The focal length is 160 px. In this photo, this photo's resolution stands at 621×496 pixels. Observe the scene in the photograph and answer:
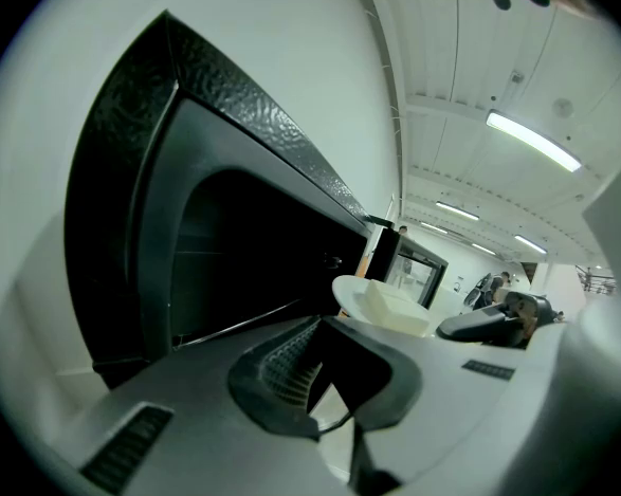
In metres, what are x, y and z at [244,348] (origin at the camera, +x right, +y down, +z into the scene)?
(-0.031, 0.048, 0.067)

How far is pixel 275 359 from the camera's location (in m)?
0.07

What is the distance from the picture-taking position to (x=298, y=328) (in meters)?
0.09

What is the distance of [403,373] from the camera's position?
4.6 centimetres

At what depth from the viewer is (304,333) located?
87mm

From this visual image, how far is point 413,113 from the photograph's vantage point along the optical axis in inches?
61.19

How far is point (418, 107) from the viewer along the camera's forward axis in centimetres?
136.8

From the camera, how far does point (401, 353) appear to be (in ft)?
0.19

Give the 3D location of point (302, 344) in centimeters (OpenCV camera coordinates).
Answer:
(-0.5, 5.6, 8.5)

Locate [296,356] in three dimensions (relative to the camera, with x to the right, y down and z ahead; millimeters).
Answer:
(-8, 62, 81)

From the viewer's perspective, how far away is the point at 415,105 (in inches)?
53.83

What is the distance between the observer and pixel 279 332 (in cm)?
8.3

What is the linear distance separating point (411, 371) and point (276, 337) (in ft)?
0.21
